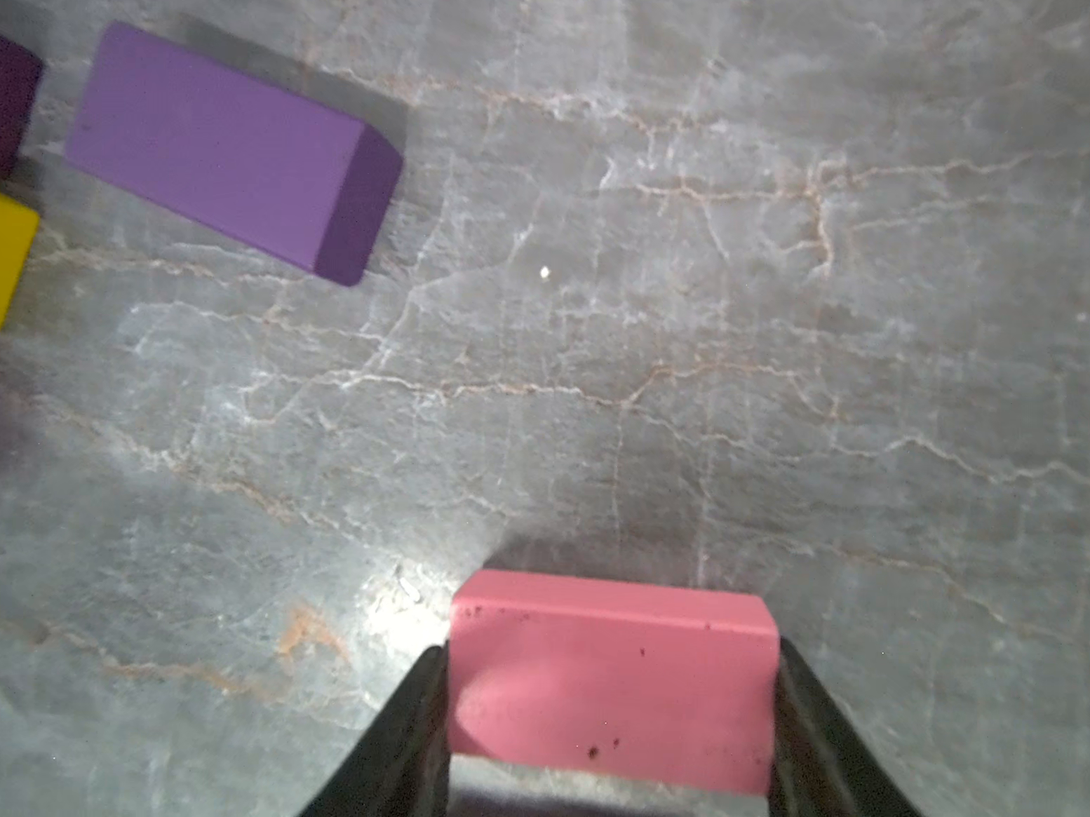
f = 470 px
Any idea how wide the purple block located at (236, 152) is?
(A) 46 millimetres
(B) 28 millimetres
Answer: (B) 28 millimetres
